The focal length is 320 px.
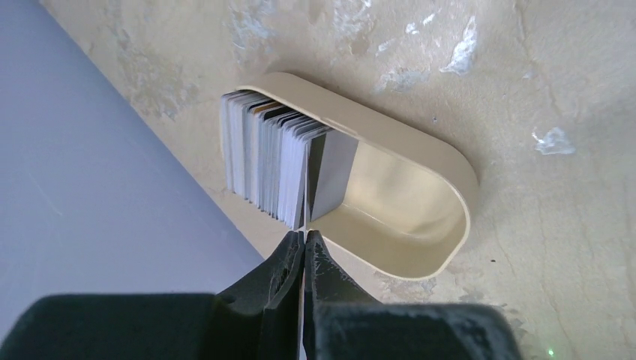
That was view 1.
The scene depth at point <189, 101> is twelve inches.
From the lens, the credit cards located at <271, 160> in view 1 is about eight inches away.
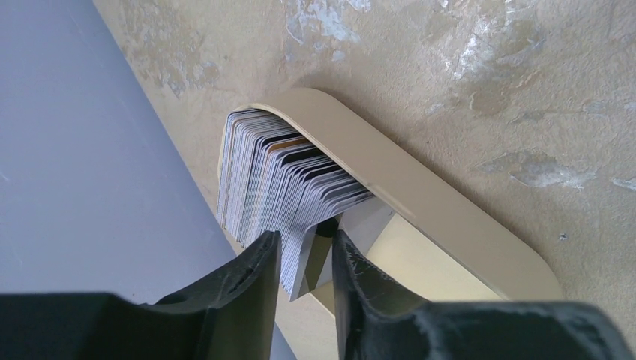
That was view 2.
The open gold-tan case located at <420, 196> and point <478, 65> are two inches apart.
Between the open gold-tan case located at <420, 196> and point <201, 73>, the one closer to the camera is the open gold-tan case located at <420, 196>.
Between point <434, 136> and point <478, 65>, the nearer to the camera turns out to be point <478, 65>.
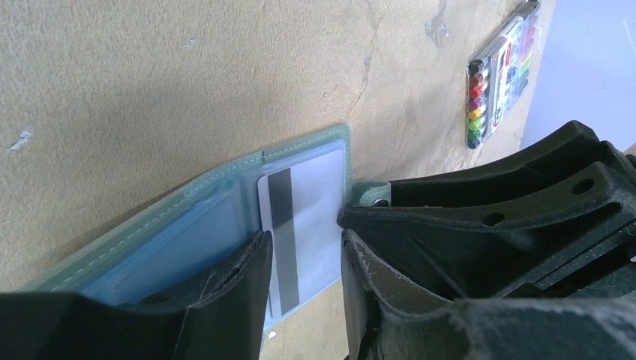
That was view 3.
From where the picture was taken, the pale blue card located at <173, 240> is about five inches away.
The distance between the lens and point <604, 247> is five inches.
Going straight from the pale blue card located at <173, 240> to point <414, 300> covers four inches.
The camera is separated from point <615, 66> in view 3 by seventeen inches.
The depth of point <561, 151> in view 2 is five inches.
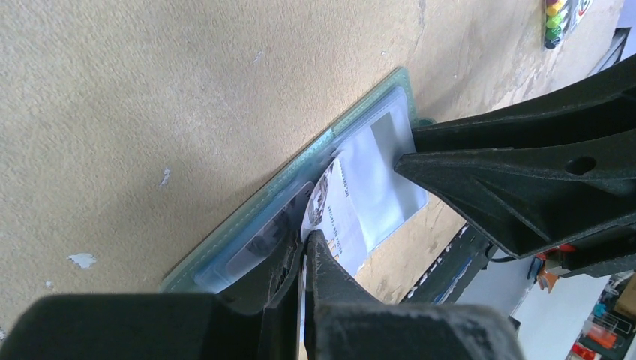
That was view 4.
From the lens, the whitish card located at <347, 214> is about seven inches away.
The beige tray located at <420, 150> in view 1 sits seven inches from the camera.
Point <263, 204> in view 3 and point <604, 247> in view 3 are five inches apart.
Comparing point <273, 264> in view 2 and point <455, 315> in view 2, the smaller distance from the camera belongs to point <455, 315> in view 2.
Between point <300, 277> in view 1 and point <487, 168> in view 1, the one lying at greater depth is point <487, 168> in view 1.
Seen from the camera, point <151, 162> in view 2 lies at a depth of fourteen inches.
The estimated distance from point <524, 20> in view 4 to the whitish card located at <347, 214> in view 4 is nine inches.
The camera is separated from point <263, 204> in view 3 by six inches.
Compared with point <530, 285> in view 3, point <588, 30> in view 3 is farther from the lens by twelve inches.
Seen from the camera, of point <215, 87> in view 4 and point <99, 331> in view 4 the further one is point <215, 87> in view 4.
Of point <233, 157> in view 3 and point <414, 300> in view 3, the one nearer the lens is point <414, 300> in view 3.
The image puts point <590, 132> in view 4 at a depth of six inches.
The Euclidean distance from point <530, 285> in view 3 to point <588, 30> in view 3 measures nineteen inches.
